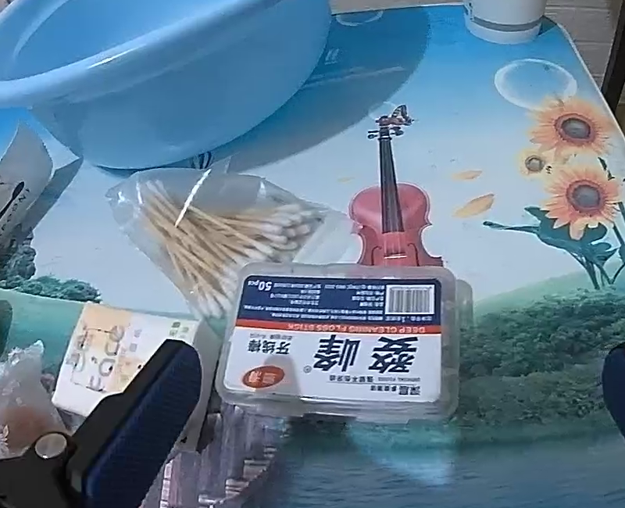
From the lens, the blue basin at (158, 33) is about 15.7 centimeters away.
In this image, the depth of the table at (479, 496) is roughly 13.8 centimeters.
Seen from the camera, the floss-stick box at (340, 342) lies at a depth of 15.4 centimeters.
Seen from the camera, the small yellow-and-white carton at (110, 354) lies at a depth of 17.4 centimeters.
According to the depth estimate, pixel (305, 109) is 26.7 centimeters from the camera.
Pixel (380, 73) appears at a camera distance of 27.3 centimeters.
